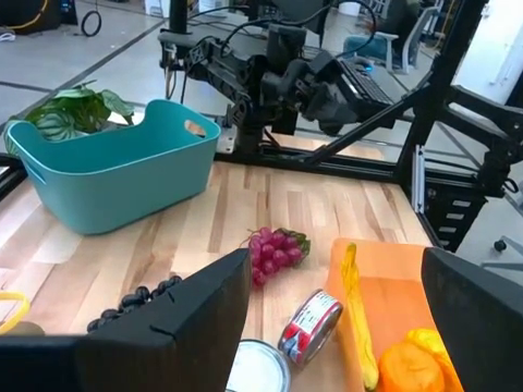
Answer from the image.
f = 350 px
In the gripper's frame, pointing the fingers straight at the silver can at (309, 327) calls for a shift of 8 mm left and 202 mm down.
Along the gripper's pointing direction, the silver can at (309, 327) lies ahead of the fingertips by 211 mm.
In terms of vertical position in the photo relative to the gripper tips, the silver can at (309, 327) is further down.
